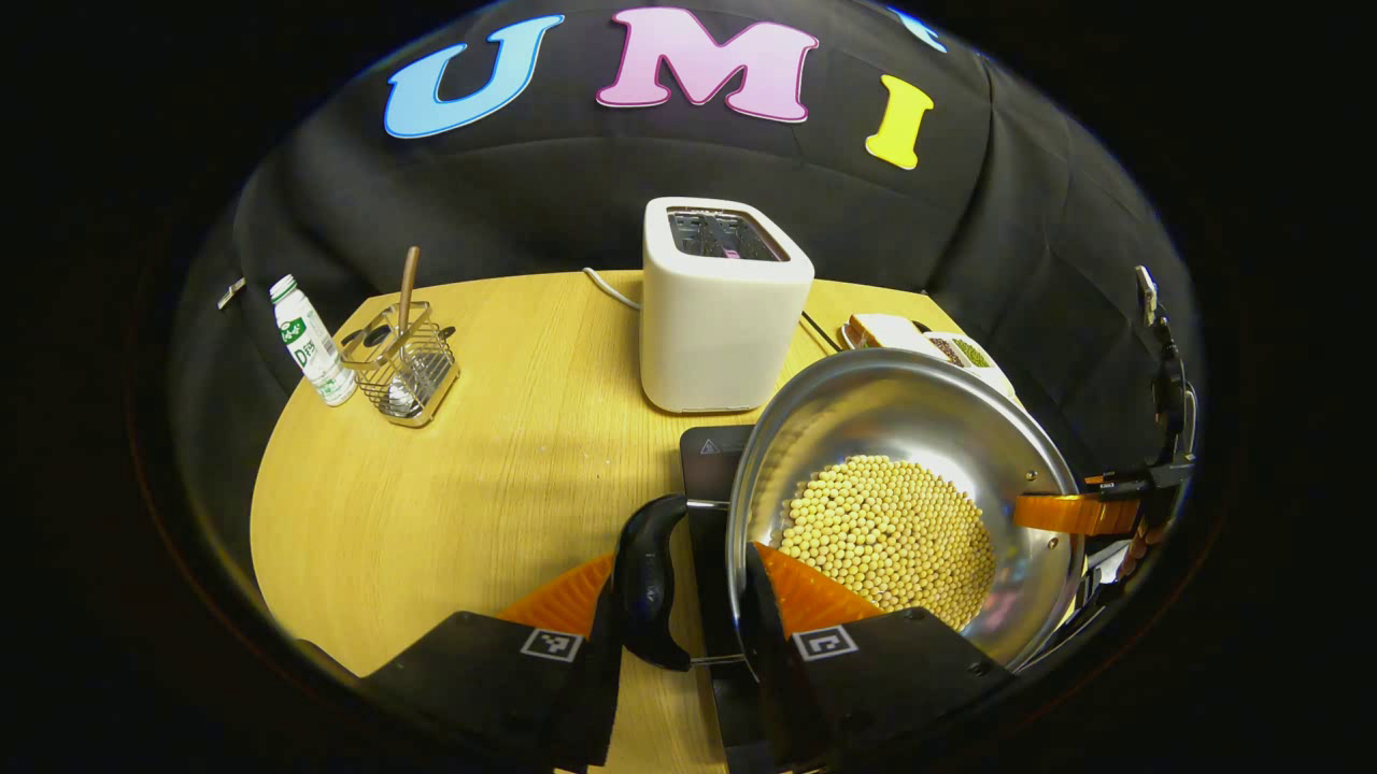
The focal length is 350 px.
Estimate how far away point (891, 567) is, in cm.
16.2
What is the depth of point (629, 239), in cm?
58.4
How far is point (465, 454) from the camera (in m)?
0.263
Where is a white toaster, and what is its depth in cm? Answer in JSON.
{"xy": [728, 270], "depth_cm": 21.0}
